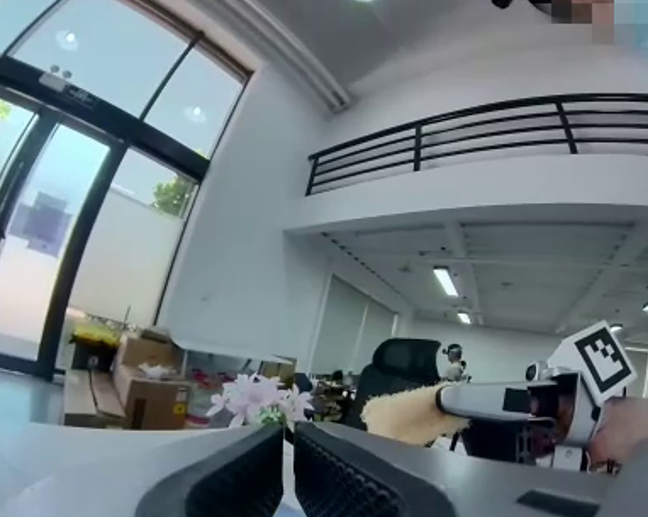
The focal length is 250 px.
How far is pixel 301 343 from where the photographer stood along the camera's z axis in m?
3.528

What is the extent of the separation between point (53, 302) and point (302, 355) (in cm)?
311.5

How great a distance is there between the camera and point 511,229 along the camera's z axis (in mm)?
2570

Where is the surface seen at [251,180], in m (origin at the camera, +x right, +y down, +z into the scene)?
(-0.852, -0.966, 3.008)

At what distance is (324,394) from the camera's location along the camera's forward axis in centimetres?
381.3

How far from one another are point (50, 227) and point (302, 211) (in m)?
2.750

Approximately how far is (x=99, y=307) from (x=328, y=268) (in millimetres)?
3121

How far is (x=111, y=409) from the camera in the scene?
41.96 inches

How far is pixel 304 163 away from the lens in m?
3.728

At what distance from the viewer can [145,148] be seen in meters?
2.264

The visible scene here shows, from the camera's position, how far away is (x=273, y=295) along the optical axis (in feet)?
10.379

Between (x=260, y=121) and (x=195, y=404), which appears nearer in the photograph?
(x=195, y=404)

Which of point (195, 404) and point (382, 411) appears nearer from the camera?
point (382, 411)

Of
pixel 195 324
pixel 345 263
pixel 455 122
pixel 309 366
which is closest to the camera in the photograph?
pixel 195 324

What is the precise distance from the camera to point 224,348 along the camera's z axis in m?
2.278

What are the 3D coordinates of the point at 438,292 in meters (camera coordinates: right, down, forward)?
(2.349, 0.647, 5.084)

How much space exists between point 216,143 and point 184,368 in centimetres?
265.3

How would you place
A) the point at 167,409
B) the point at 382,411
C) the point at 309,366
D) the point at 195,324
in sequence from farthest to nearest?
the point at 309,366
the point at 195,324
the point at 167,409
the point at 382,411

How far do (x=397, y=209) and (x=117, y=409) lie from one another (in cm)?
279.1

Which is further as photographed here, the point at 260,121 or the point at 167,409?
the point at 260,121

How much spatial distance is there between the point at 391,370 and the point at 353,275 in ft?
11.632

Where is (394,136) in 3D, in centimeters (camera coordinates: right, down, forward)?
(90.4, -154.7, 315.4)

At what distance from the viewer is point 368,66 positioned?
3651 mm
